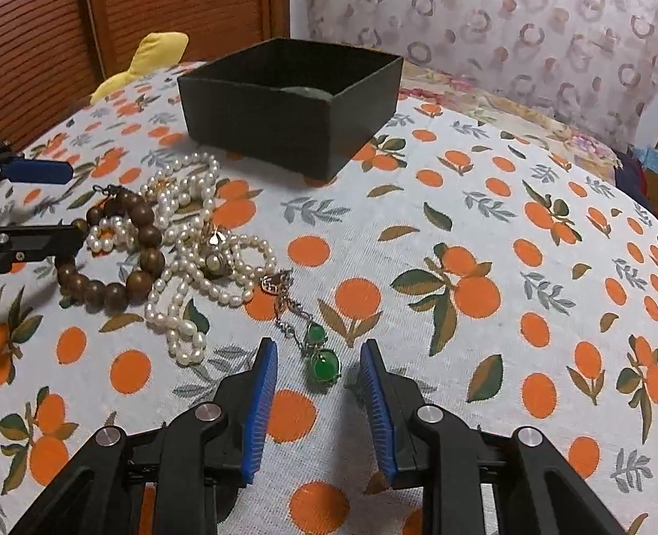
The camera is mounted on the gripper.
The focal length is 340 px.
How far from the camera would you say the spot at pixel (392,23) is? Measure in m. 1.629 m
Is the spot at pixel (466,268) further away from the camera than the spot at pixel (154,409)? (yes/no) Yes
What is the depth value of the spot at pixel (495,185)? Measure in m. 0.216 m
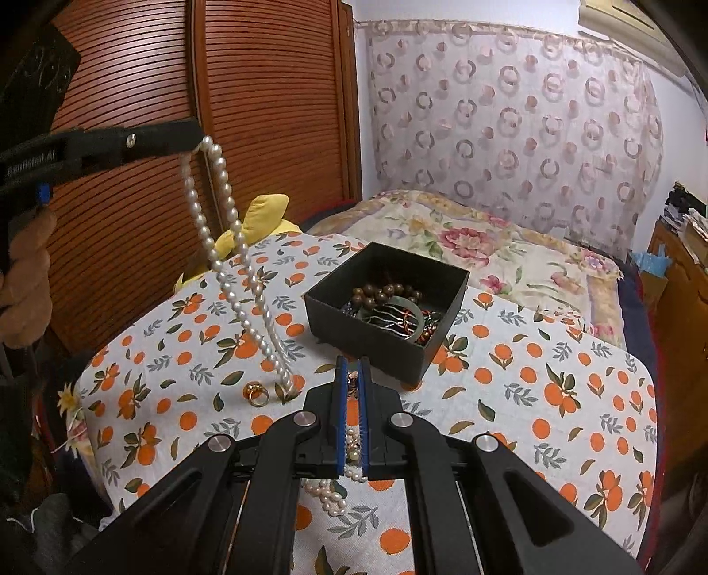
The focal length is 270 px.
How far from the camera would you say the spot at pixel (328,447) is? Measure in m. 0.072 m
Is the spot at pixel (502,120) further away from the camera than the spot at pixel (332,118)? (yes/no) Yes
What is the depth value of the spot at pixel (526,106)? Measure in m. 1.208 m
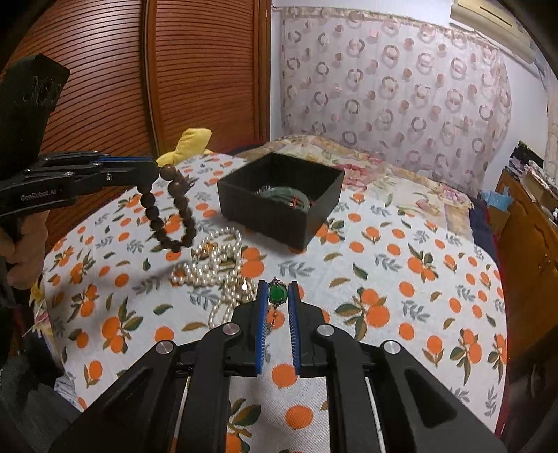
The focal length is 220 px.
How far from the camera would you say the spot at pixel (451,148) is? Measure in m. 1.345 m
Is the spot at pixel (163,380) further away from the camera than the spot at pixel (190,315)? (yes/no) No
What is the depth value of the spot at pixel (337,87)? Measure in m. 1.634 m
